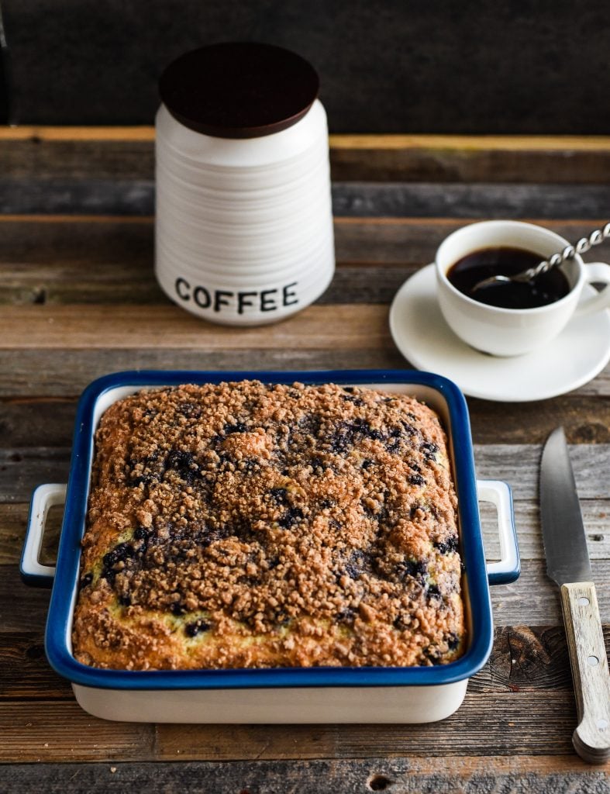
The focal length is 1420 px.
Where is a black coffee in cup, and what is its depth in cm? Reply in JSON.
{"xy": [507, 267], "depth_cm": 100.0}
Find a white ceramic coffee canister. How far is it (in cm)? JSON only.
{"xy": [243, 186], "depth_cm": 95.0}
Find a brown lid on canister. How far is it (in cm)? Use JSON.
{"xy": [239, 90], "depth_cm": 95.2}
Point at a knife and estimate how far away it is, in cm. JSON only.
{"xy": [576, 598], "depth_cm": 85.5}
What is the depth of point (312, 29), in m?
1.113
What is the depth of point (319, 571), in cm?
79.1
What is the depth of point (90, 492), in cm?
84.6
